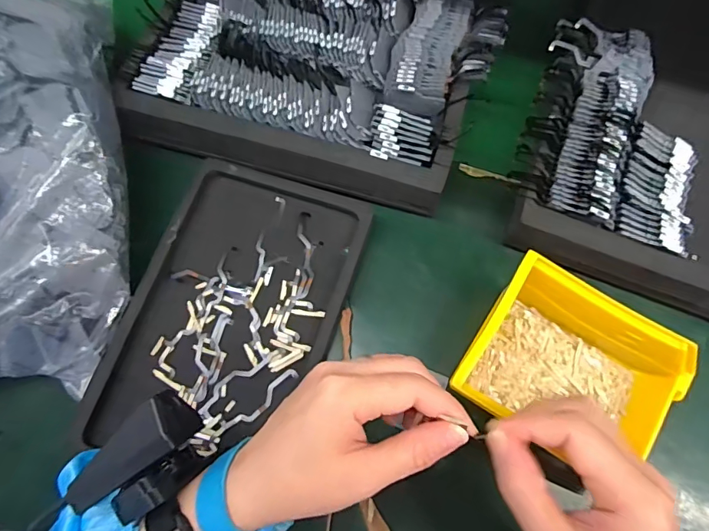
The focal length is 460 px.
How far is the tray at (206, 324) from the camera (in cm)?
36.5
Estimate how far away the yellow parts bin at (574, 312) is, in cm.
32.0
